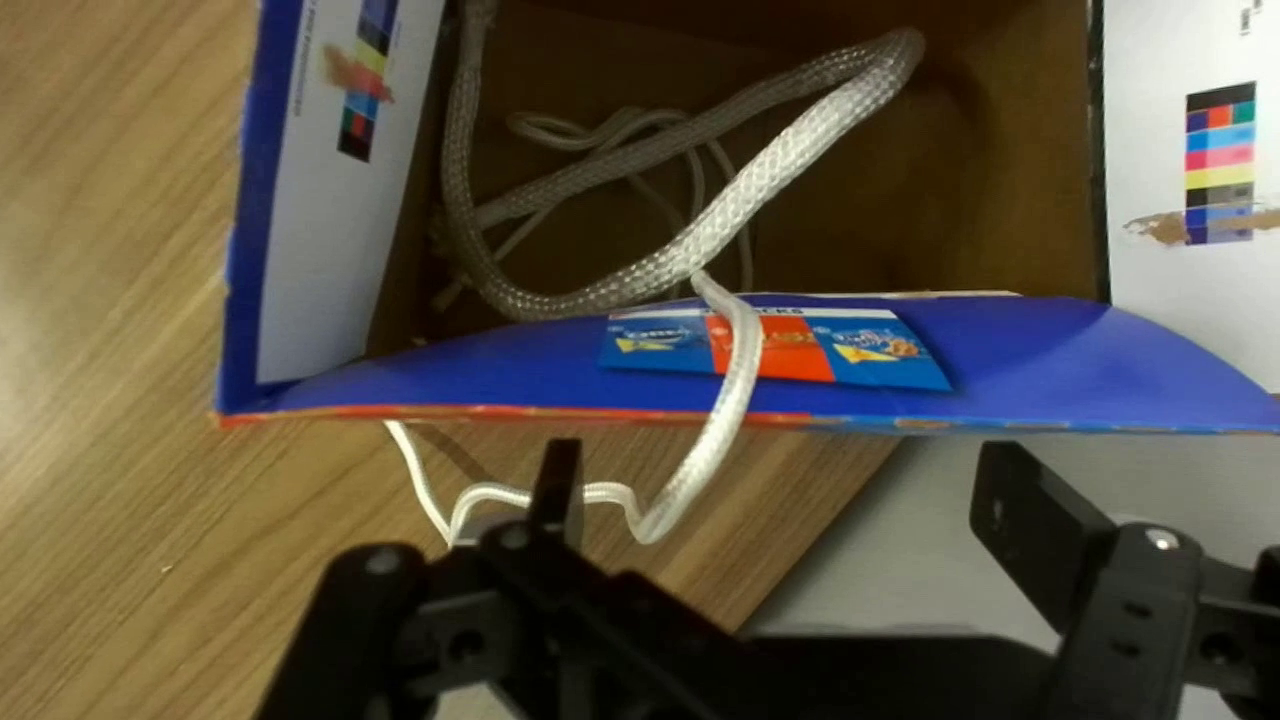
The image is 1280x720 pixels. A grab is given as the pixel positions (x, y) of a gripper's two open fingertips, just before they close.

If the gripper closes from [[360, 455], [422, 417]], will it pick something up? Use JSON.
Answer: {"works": false, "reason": "slips"}

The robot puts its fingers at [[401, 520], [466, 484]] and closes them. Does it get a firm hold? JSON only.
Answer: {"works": true}

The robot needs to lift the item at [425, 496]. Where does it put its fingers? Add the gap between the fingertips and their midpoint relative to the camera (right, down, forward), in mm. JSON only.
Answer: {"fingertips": [[398, 494], [452, 471]], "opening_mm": 28, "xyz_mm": [-108, 59, 363]}

